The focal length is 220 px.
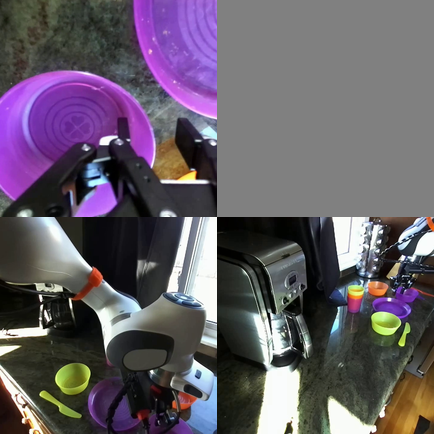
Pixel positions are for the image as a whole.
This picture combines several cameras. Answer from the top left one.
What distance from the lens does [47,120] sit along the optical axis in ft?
0.638

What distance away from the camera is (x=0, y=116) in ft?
0.517

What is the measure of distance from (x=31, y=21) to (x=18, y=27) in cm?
1.2

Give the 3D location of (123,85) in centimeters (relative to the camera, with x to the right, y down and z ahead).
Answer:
(1.3, -2.0, 18.9)

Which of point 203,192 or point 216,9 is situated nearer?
point 203,192

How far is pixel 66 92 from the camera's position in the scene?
18.5cm

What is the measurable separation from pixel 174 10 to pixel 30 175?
17.6 centimetres

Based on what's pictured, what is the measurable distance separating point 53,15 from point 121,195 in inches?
5.37

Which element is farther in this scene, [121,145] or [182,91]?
[182,91]

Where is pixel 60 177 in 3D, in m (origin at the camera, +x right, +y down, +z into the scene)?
(-0.020, 0.030, 0.095)

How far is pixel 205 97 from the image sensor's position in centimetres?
18.8

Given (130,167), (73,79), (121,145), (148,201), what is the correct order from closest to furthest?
(148,201), (130,167), (121,145), (73,79)

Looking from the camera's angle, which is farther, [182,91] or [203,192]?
[182,91]

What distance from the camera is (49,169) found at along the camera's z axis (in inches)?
3.97

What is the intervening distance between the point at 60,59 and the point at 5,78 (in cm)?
4.8

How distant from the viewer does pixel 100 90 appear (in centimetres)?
18.6

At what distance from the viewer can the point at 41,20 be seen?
168 millimetres

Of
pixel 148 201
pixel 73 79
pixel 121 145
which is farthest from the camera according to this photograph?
pixel 73 79

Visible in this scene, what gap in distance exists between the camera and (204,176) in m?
0.108

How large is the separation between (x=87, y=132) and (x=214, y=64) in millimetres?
123

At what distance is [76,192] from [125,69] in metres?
0.110

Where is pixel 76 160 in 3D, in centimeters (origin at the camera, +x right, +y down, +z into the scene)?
(-1.6, 2.5, 10.7)

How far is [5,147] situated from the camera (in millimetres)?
173
